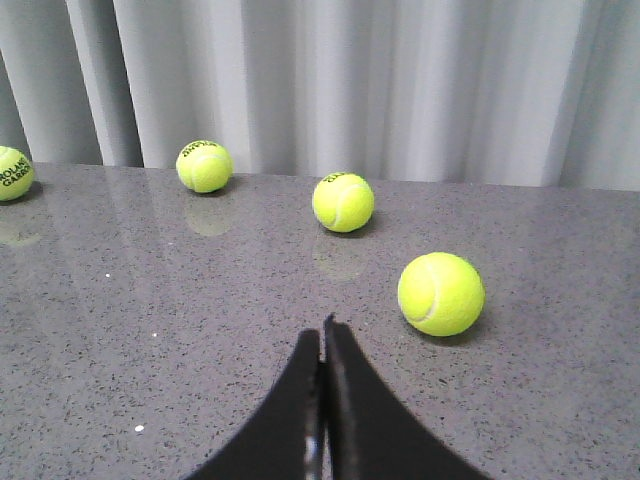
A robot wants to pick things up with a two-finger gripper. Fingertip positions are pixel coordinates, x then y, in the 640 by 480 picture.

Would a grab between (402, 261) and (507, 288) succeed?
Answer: No

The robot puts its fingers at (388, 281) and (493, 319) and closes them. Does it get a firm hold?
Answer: Yes

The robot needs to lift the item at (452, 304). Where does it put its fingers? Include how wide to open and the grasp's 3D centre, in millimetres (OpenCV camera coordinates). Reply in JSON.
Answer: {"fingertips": [[391, 303], [493, 296]], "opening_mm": 83, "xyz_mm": [94, 55, 387]}

